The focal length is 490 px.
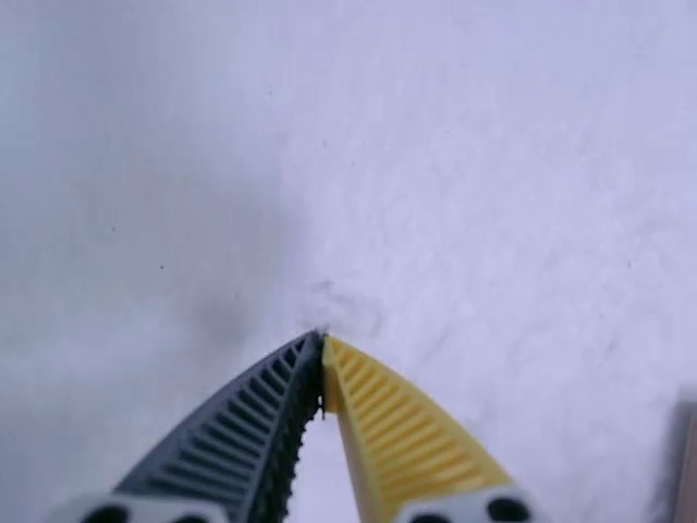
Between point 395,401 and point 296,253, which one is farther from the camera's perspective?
point 296,253

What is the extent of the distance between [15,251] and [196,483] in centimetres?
11.0

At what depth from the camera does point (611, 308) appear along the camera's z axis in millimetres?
157

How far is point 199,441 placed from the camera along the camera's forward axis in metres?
0.089

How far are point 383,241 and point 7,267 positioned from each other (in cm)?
11.5

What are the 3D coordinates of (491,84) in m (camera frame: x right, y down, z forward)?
(0.046, -0.056, 0.157)

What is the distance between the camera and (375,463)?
8.9cm

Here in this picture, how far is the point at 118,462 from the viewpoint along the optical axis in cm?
15.0

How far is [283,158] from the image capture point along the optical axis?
6.06 inches

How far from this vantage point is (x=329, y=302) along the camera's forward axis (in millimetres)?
153

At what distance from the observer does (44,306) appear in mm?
150

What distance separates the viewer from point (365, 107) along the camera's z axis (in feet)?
0.510

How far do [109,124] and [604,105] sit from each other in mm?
156

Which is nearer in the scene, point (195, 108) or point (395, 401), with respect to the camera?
point (395, 401)

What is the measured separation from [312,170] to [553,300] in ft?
0.285

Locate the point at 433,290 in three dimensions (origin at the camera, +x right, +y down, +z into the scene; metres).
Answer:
(0.027, 0.009, 0.155)

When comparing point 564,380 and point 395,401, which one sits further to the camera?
point 564,380
